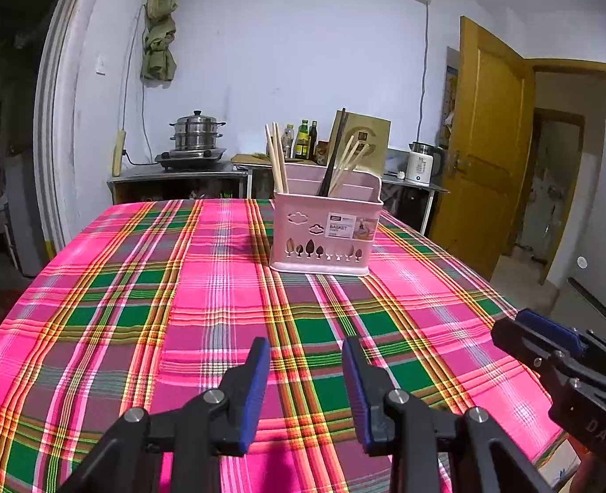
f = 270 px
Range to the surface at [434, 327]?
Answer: 11.4 inches
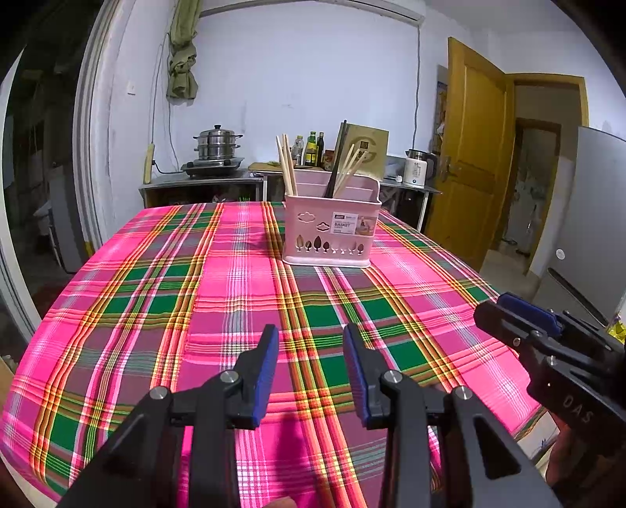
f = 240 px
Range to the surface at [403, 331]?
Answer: 10.3 inches
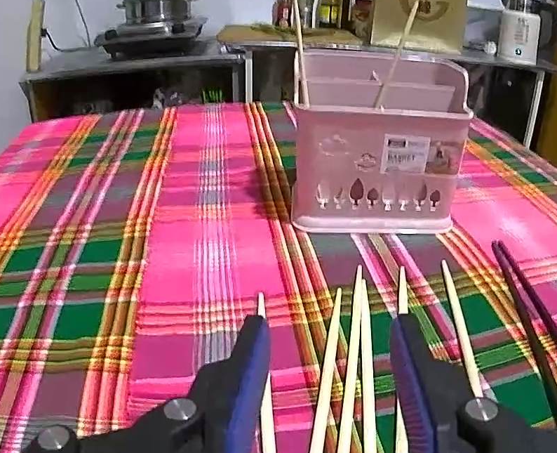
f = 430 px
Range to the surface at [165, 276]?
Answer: 12.5 inches
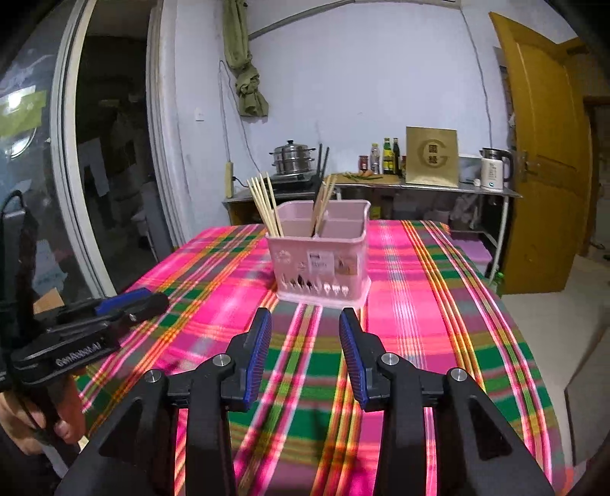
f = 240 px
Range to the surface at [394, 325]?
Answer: 11.5 inches
